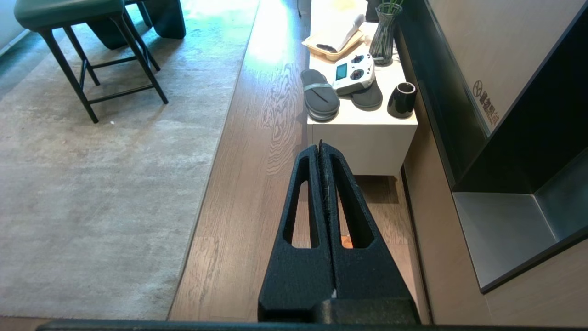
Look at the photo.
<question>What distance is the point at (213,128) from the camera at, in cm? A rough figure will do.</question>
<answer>Approximately 161 cm.</answer>
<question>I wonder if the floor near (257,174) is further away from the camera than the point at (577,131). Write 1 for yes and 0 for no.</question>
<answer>1</answer>
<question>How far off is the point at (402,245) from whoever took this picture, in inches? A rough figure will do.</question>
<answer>The camera is 45 in from the point at (402,245).</answer>
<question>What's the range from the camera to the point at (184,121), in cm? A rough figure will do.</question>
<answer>The point at (184,121) sits about 165 cm away.</answer>
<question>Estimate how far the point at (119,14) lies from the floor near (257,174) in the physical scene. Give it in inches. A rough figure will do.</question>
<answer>~38 in</answer>
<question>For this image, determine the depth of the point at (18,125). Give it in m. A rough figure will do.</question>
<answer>The point at (18,125) sits about 1.69 m away.</answer>
